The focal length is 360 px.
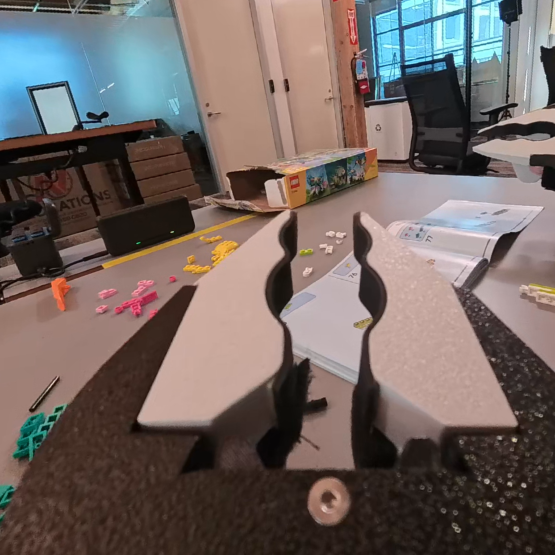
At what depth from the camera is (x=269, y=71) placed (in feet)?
14.054

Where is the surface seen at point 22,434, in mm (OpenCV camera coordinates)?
(-148, 91, 247)

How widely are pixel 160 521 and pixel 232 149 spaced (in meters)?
4.654

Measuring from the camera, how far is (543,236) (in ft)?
1.132

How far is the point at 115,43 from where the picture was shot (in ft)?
11.446

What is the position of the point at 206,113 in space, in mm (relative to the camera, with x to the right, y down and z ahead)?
(-747, -1863, 4021)

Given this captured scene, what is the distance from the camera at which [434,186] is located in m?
0.598

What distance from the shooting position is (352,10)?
10.433ft

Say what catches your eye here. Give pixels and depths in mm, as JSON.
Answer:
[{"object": "opened set box", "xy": [314, 175], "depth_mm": 633}, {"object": "thin black rod", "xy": [45, 394], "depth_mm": 284}, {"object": "orange brick separator", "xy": [59, 292], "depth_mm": 429}, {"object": "open instruction booklet", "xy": [448, 242], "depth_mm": 353}, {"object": "small white-and-lime assembly", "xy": [545, 295], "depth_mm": 247}]

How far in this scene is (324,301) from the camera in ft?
1.039

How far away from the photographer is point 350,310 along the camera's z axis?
11.57 inches

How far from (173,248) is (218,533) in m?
0.520

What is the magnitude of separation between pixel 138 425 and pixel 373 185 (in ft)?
2.264

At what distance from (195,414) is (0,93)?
4.114 m

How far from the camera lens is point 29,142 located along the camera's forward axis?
1.450 meters
